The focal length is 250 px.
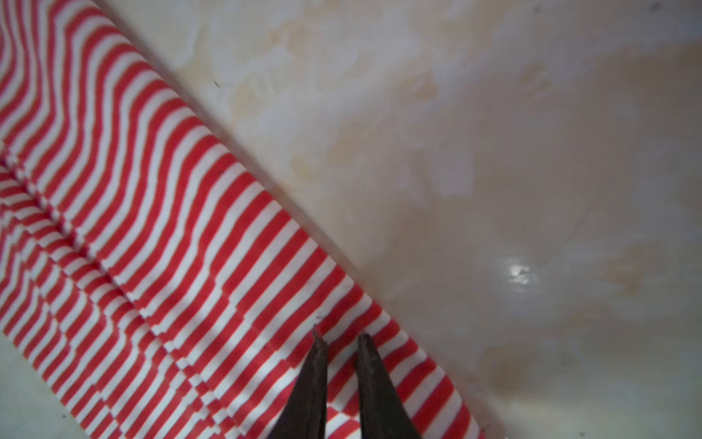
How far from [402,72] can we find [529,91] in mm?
35

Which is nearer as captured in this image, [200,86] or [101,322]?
[200,86]

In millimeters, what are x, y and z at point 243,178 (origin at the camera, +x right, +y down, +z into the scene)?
(-36, -11, 91)

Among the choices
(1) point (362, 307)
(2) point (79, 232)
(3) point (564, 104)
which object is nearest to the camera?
(3) point (564, 104)

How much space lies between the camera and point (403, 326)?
0.092 m

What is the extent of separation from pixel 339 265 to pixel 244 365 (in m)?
0.061

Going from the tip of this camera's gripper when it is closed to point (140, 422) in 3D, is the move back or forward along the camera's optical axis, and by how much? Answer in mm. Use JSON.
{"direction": "forward", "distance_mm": 40}

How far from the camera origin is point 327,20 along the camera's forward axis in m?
0.078

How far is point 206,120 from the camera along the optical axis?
96mm

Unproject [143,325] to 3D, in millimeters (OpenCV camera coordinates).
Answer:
(-98, 53, 121)

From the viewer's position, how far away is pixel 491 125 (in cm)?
7.2

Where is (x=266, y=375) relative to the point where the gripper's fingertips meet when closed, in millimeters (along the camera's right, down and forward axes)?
(-31, 15, 9)

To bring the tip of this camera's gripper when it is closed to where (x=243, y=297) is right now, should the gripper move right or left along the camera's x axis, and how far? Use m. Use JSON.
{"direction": "left", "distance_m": 0.037}

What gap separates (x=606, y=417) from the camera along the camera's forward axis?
0.262ft

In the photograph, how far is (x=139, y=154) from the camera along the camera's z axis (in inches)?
3.91

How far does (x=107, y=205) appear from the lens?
0.111m

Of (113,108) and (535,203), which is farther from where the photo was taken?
(113,108)

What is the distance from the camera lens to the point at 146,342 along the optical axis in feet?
0.396

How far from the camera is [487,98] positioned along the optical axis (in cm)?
7.1

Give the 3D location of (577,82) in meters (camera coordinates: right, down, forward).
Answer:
(0.062, -0.031, 0.065)

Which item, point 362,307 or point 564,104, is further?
point 362,307

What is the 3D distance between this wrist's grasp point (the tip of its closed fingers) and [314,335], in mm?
12

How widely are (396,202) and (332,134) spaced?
0.101ft

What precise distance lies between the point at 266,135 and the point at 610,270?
0.379 ft

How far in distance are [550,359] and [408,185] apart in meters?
0.071

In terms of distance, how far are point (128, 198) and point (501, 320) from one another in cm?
15.3

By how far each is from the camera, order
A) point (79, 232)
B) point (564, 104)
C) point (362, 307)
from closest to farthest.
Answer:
point (564, 104) → point (362, 307) → point (79, 232)
